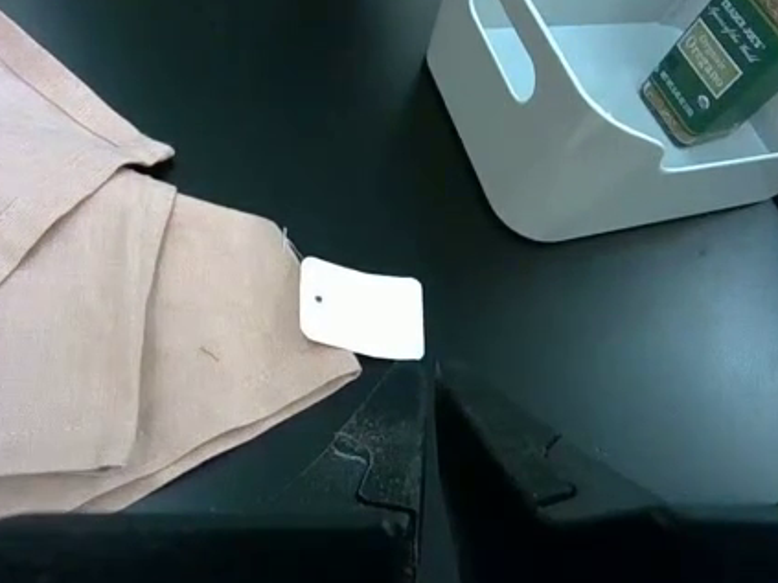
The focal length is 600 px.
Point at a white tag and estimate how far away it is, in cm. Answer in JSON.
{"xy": [359, 308], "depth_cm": 22.3}
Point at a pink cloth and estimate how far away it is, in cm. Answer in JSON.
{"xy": [52, 346], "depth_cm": 18.2}
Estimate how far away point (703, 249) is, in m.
0.286
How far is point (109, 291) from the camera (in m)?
0.194
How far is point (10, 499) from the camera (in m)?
0.163
